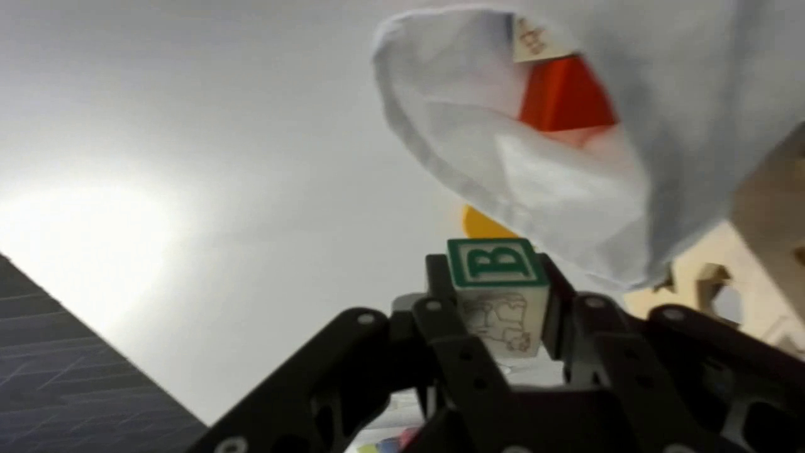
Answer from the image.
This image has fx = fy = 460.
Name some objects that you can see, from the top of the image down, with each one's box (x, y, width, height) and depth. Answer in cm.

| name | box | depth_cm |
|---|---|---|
| red block | [519, 56, 99, 75] | 22.0 |
| wooden shape sorter box | [625, 126, 180, 233] | 20.7 |

